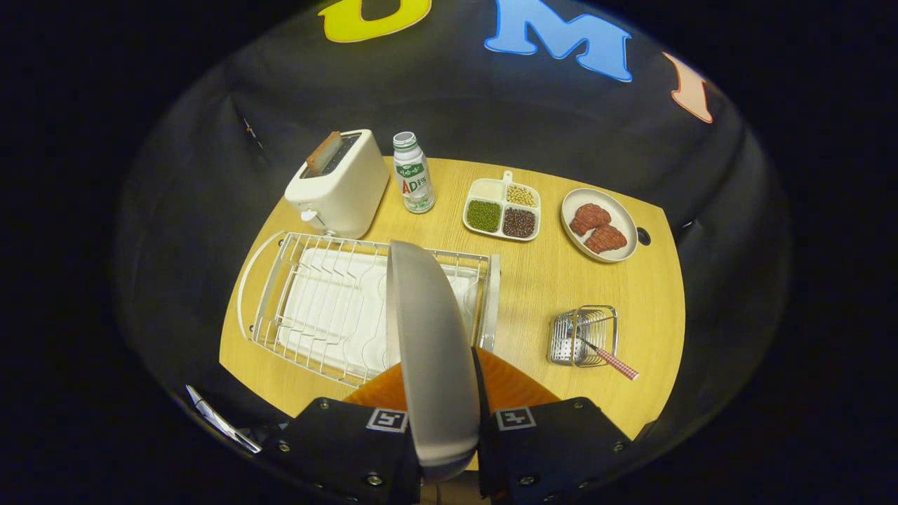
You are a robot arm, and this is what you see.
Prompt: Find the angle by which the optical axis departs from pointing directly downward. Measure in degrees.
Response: 26 deg

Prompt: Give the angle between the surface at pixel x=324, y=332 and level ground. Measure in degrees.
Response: 1 deg

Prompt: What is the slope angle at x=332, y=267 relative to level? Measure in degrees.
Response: 2 deg

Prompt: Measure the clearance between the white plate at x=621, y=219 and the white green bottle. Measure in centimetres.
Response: 26 centimeters

